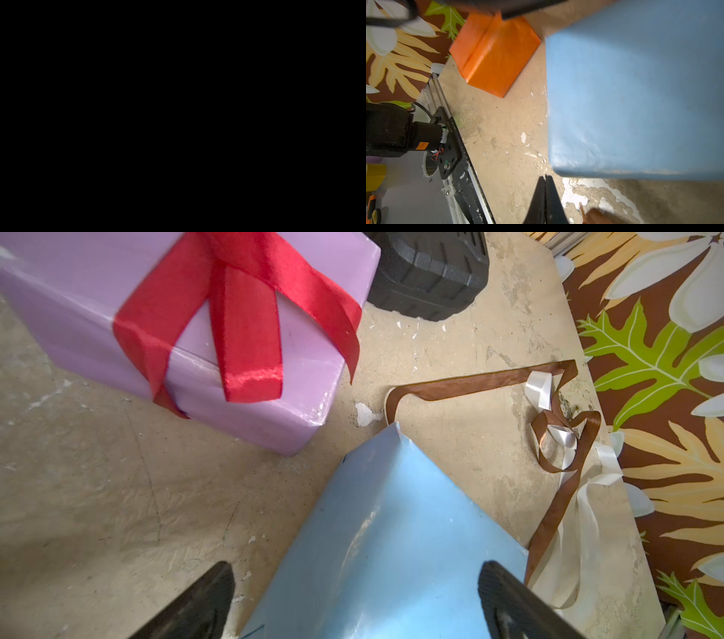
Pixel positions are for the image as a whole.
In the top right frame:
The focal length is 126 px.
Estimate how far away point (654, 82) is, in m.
0.078
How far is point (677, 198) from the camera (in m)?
0.116
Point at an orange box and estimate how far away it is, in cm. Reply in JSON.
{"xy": [494, 58], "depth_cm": 20.4}
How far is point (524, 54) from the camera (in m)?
0.235
